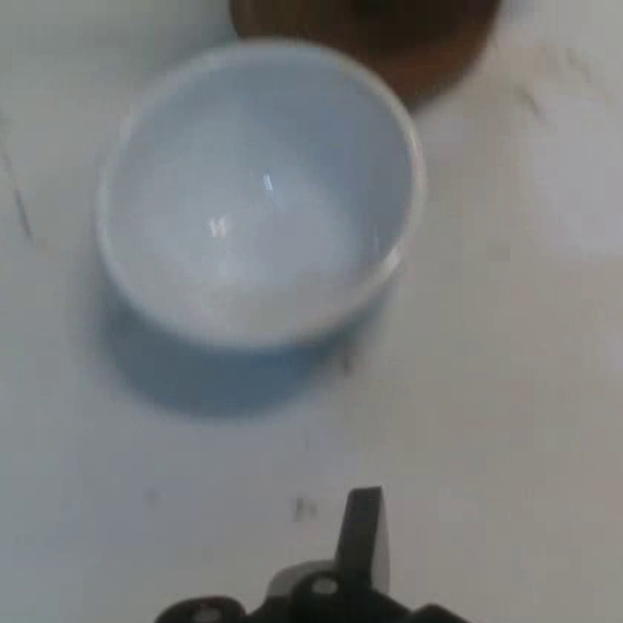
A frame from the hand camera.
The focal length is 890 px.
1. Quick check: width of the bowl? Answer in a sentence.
The bowl is approximately 13.8 centimeters in width.
